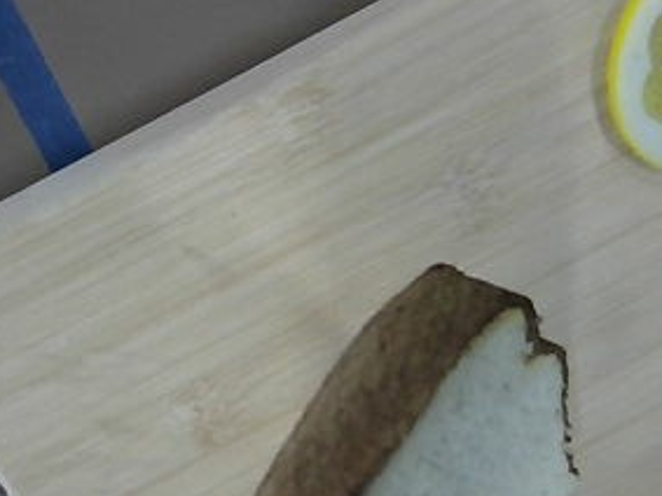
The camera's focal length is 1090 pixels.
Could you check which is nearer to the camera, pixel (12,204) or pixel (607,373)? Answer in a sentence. In this photo, of pixel (12,204) and pixel (607,373), the one closer to the camera is pixel (12,204).
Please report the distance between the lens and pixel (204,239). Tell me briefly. The camera is separated from pixel (204,239) by 22.8 centimeters.
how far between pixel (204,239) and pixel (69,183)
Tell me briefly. Pixel (204,239) and pixel (69,183) are 3.1 centimeters apart.
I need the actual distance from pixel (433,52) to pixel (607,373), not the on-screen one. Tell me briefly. From pixel (433,52) to pixel (607,373) it is 10.1 centimeters.
